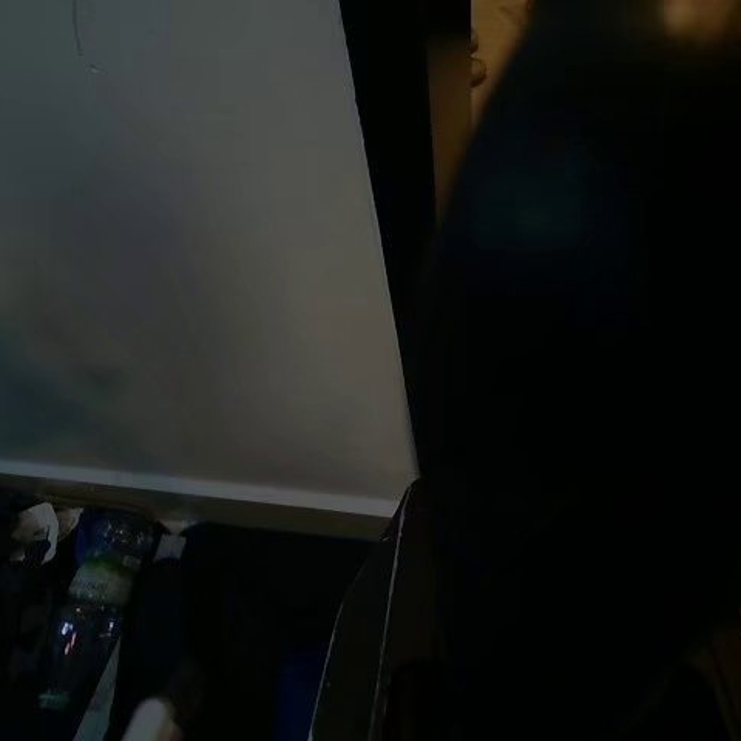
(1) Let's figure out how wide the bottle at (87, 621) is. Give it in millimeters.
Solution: 54 mm.
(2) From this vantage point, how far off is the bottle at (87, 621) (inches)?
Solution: 23.8 in.
